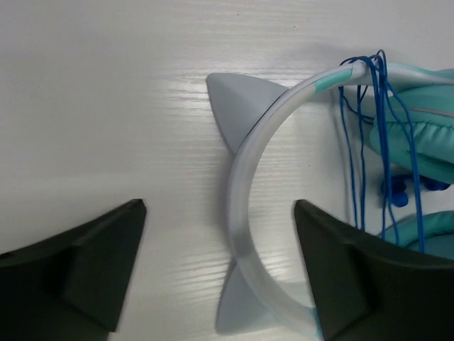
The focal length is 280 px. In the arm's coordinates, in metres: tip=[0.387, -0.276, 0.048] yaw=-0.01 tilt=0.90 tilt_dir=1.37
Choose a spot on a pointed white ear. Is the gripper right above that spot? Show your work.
Pointed white ear: pixel (240, 97)
Where the gripper would land: (207, 198)
Gap right in the picture ≈ 0.021 m
Gap up in the picture ≈ 0.067 m
Picture right, in the arm's axes = (cos(yaw), sin(yaw)) = (cos(-0.01), sin(-0.01)) = (1.000, -0.010)
Picture up, in the arm's axes = (-sin(yaw), cos(yaw)) = (0.010, 1.000)
Move = gap right * picture right + gap up * picture up = 0.021 * (1.000, -0.010) + 0.067 * (0.010, 1.000) = (0.022, 0.067) m
New position = tip + move = (0.387, -0.276) + (0.022, 0.067) = (0.409, -0.209) m
Distance to move = sqrt(0.022^2 + 0.067^2) = 0.071 m
Lined up (within 0.02 m)? 0.071 >= 0.02, so no
